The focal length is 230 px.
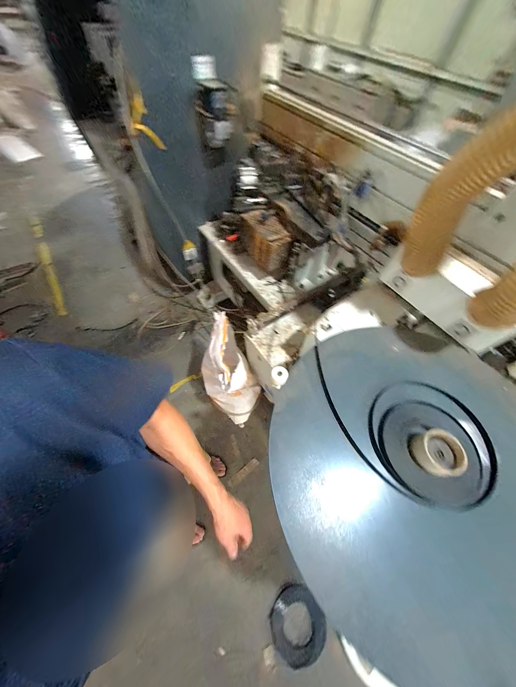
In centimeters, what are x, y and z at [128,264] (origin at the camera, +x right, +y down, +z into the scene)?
(-121.6, -73.7, 214.4)

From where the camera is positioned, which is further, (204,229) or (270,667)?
(204,229)

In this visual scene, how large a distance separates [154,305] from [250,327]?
4.510 feet

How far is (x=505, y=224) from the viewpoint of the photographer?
70.1cm

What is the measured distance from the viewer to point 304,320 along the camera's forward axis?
1.147 meters

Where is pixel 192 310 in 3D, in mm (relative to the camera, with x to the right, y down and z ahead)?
(-576, -296, 2019)

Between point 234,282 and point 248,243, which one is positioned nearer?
point 248,243

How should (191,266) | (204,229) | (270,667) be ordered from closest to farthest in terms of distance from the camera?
1. (270,667)
2. (204,229)
3. (191,266)

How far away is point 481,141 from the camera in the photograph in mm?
482

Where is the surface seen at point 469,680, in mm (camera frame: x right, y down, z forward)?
(340, 541, 367)

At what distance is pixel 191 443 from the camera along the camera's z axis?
0.438m

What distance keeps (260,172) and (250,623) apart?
83.62 inches

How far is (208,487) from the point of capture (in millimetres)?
449

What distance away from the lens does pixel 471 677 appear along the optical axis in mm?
372

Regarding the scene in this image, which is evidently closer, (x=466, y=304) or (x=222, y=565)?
(x=466, y=304)

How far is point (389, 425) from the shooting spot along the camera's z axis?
58.3cm

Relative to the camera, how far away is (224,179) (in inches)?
56.00

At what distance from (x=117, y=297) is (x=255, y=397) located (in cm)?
160.0

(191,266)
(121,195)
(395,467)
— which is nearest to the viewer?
(395,467)

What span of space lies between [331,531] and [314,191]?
1.317 metres

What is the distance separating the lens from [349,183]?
3.055 feet

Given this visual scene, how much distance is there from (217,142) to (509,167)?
1.196 meters

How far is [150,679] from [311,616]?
760mm
